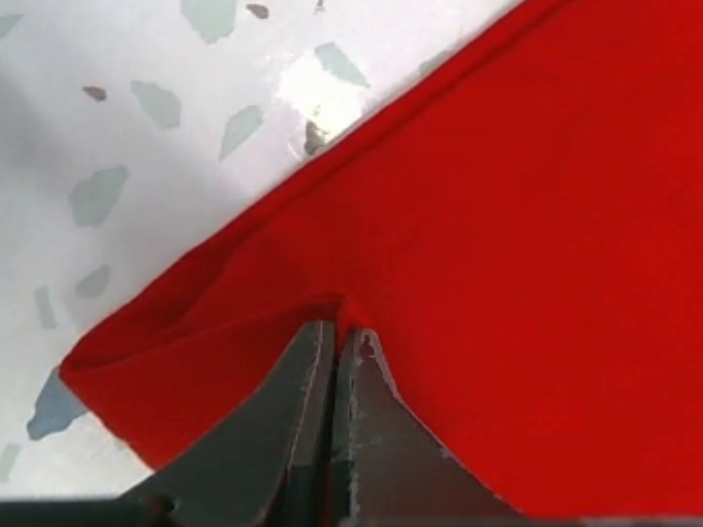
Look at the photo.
Distance of the point at (395, 339) from the lens?
A. 7 cm B. 12 cm C. 21 cm D. 37 cm
=> C
For this image, determine the depth of the point at (551, 143).
A. 21 cm B. 40 cm
=> A
Range to the point at (296, 209)?
A. 20 cm B. 40 cm
=> A
Range to the point at (383, 259)?
A. 5 cm B. 2 cm C. 21 cm D. 10 cm
=> C
How much distance separates the camera from the point at (426, 205)?
A. 9 cm B. 20 cm
=> B
